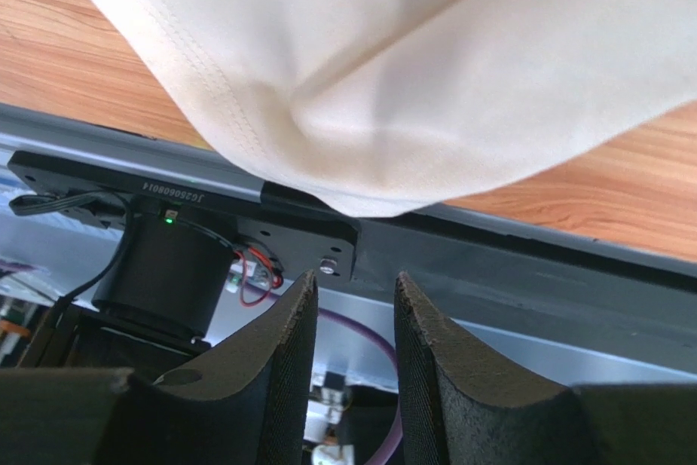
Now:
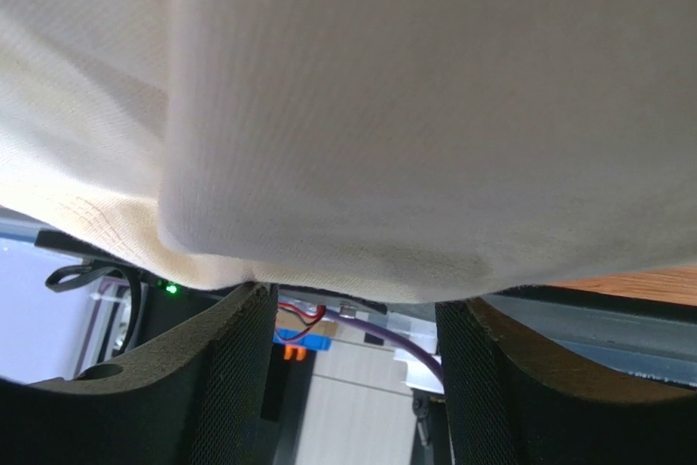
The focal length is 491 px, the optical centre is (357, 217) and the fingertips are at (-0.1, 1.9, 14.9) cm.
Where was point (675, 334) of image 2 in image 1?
[575, 294]
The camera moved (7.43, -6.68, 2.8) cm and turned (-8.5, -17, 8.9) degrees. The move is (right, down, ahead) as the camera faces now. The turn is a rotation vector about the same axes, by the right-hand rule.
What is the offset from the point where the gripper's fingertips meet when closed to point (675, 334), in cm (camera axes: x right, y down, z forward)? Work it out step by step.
Match in image 1: (575, 294)
Lens distortion: small
Without the rotation = (575, 294) rotated by (8.5, 17, -8.9) degrees = (786, 174)
Shift in y = 174 - 334 = -160 px
Pixels from centre = 174 - 217 = -43 px
Depth = (focal length * move down - pixels from centre * move ahead) / shift = (491 * (-6.68) - (-43) * 2.8) / (-160) = (-3279.88 - (-120.4)) / (-160) = -3159.48 / (-160) = 19.7 cm
Right of the camera: about 12.9 cm
Down from the camera: about 4.8 cm
From the fingertips = (right, down, depth) - fingertips = (12.9, 4.8, 19.7) - (-0.1, 1.9, 14.9) = (13.0, 2.9, 4.8) cm
Is that point where the fingertips would close? no
